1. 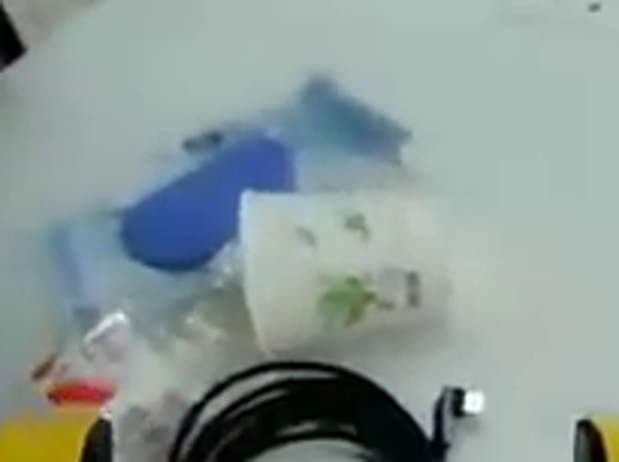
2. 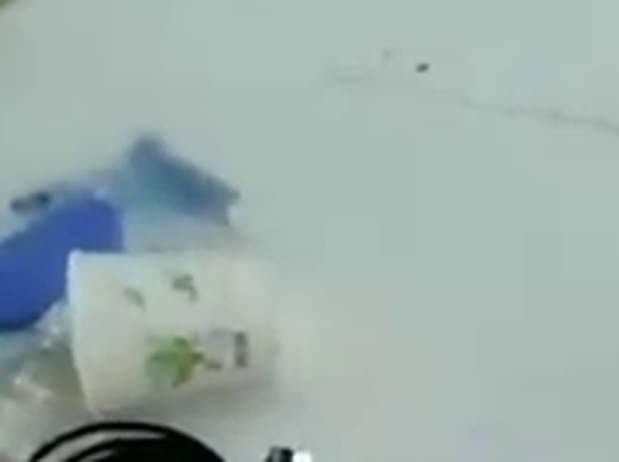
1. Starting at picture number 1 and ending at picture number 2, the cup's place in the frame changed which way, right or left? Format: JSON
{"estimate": "left"}
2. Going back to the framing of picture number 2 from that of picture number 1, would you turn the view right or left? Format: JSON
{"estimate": "right"}
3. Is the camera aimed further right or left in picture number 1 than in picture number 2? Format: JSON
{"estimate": "left"}
